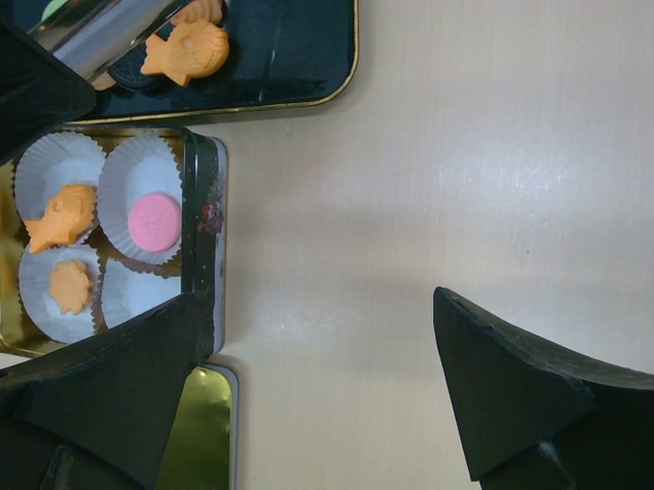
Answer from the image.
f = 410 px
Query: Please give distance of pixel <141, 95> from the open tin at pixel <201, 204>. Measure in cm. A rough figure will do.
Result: It's about 11 cm.
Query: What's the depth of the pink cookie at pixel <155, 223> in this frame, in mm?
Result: It's 302 mm away.
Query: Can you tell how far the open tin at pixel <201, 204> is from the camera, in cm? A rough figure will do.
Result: The depth is 27 cm.
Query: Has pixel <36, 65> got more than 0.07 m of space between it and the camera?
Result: yes
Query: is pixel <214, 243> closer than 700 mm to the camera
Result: yes
